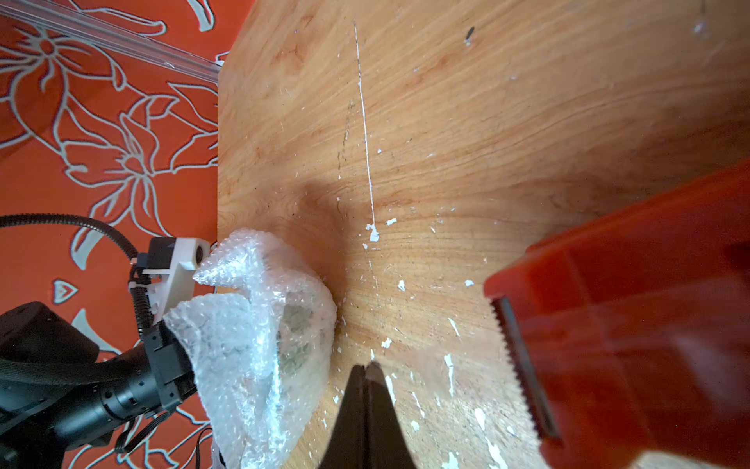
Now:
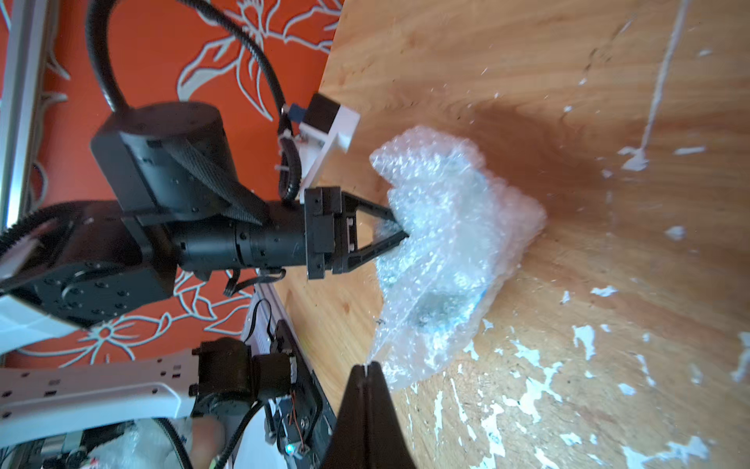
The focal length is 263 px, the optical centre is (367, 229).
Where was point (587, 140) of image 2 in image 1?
[351, 222]
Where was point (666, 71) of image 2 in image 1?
[369, 165]
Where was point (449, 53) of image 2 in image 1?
[277, 162]
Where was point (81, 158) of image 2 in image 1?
out of view
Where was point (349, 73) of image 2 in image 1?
[232, 184]
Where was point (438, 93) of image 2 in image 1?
[279, 195]
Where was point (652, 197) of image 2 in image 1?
[387, 261]
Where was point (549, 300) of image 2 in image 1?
[366, 360]
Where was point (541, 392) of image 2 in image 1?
hidden
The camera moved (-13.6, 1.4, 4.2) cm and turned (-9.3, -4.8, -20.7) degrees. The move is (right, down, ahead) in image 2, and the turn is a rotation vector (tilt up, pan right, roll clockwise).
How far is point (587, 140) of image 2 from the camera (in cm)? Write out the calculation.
Match in image 1: (351, 222)
Lens distortion: small
Without the rotation = (351, 222) rotated by (9.3, 4.8, 20.7) degrees = (384, 178)
Parallax in x = 384 - 587 = -203 px
Pixels from centre = 384 - 367 = 17 px
Depth = (focal length * move right - pixels from centre * move ahead) / parallax = (263 * (-13.6) - 17 * 4.2) / (-203) = (-3576.8 - 71.4) / (-203) = -3648.2 / (-203) = 18.0 cm
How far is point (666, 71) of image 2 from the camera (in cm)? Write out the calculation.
Match in image 1: (369, 165)
Lens distortion: small, but non-square pixels can throw off triangulation
Estimated depth ~ 15.5 cm
